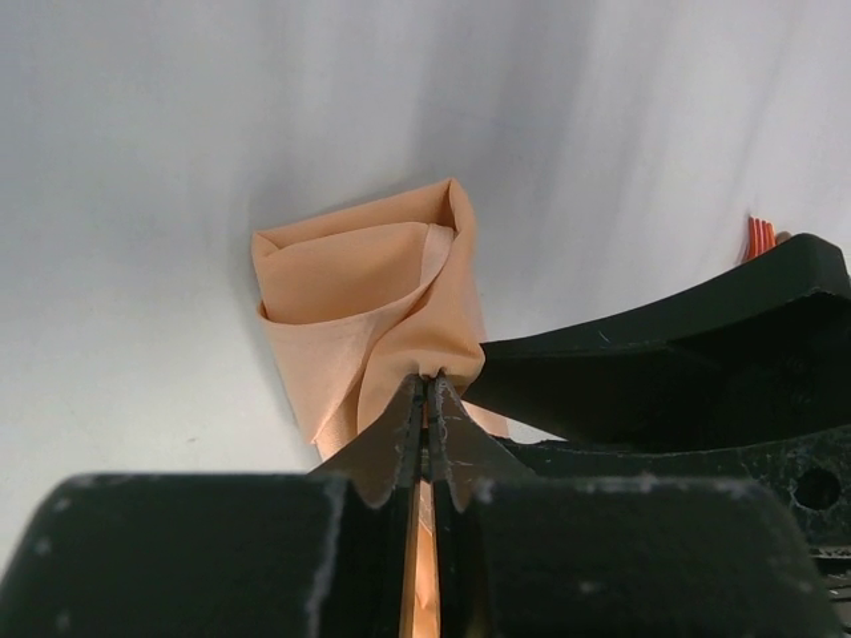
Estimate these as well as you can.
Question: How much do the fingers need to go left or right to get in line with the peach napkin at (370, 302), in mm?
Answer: left: 17 mm

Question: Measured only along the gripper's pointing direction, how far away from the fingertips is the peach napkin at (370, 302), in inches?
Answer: around 1.0 in

